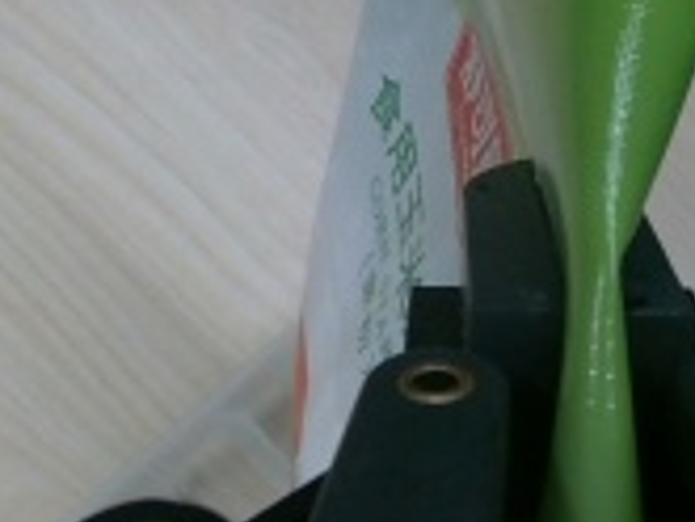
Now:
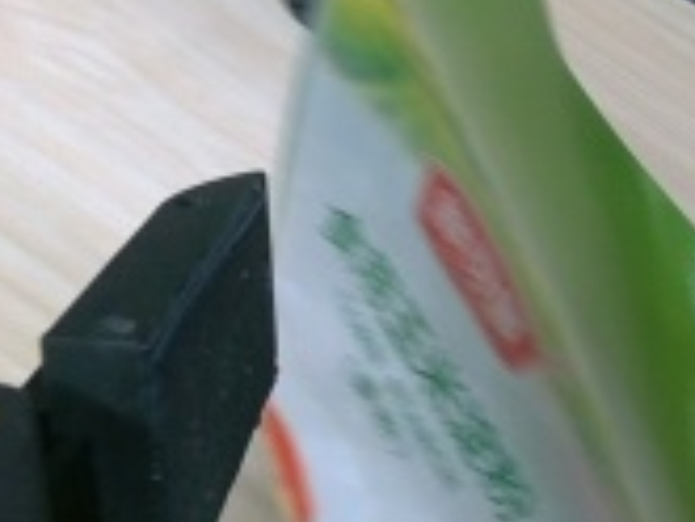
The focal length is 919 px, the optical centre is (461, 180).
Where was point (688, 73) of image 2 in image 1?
out of view
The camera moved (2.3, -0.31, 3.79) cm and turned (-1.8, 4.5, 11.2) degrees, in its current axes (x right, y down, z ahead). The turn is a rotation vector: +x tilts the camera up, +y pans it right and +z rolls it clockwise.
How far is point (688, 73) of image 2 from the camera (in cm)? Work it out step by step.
In image 1: out of view, so can't triangulate
Estimated depth: about 37.9 cm
